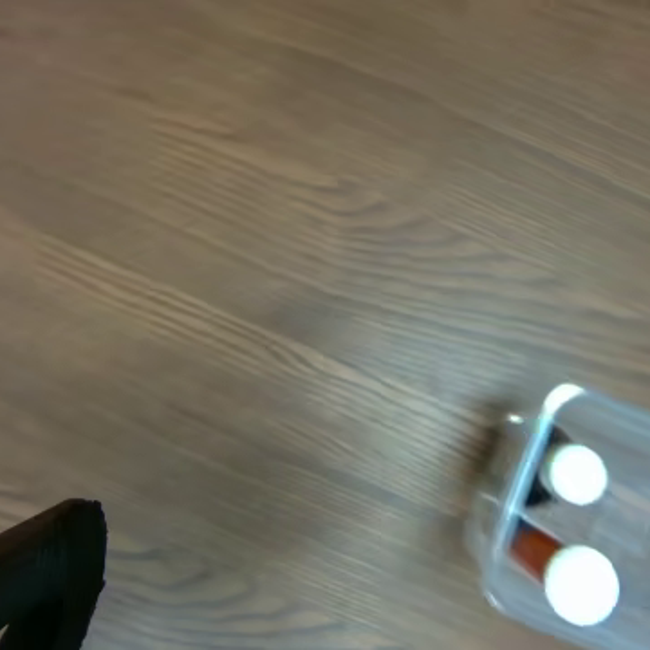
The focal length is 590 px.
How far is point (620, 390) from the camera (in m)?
0.439
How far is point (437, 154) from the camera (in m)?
0.447
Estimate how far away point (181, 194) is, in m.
0.419
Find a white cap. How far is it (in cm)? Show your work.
Pixel: (584, 587)
Opposite edges: (544, 585), (618, 585)
Size in the image = 618 - 544 = 74 px
Physical size ≈ 3.6 cm
Depth = focal length × physical size / size in the image = 590 × 3.6 / 74 = 28.7 cm
